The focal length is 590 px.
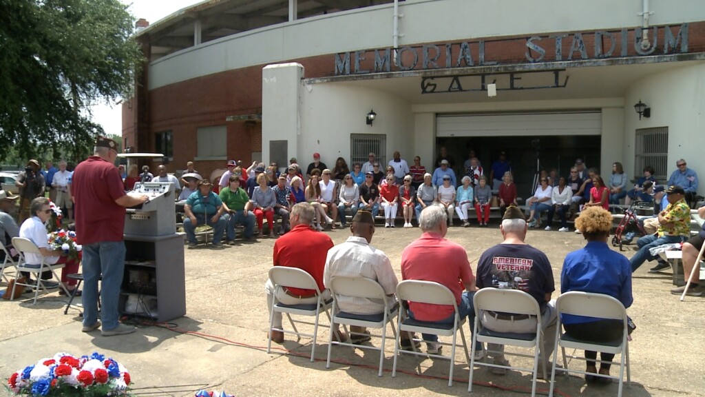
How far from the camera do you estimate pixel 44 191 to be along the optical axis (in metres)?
17.7

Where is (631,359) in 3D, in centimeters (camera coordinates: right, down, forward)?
(244, 140, 513)

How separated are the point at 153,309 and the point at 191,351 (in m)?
1.21

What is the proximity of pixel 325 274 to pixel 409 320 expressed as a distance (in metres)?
0.83

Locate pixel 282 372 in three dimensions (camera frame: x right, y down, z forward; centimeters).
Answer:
(-58, 144, 486)

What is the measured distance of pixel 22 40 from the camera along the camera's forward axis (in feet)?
55.8

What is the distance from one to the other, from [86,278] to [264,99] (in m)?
12.3

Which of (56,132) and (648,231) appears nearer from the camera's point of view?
(648,231)

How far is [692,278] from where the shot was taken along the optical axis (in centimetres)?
735

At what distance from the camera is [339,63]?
16922 millimetres

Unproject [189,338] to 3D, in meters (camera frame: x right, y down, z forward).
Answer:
(-1.59, 1.37, 5.74)

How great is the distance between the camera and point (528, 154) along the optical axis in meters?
21.1

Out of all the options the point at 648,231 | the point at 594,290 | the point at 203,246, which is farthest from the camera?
the point at 203,246

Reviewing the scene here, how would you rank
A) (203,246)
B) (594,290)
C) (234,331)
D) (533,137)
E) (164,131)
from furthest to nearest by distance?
(164,131), (533,137), (203,246), (234,331), (594,290)

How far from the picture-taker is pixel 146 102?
91.5ft

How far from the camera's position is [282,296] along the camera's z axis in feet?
17.6

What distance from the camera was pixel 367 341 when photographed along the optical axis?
563 cm

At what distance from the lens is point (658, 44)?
14.0m

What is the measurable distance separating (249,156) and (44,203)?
1388cm

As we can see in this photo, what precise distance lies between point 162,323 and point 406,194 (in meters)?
9.57

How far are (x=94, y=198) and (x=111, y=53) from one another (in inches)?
731

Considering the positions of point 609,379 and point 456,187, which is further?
point 456,187

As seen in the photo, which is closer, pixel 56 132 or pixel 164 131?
pixel 56 132
